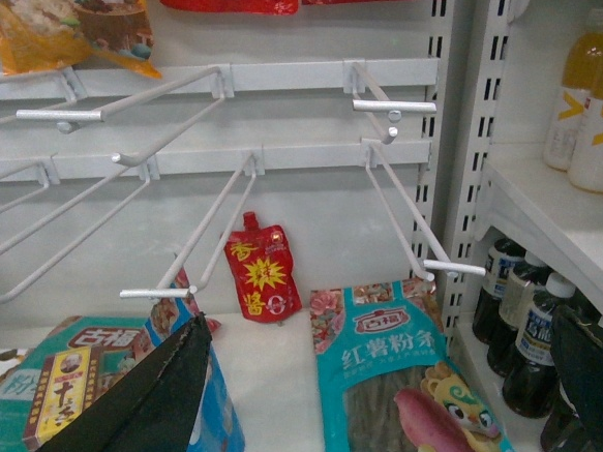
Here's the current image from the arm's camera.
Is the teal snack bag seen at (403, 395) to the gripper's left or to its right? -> Right
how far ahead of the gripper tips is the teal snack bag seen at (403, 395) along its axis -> 0.24 m
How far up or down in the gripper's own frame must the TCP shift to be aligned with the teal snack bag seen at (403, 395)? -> 0.32 m down
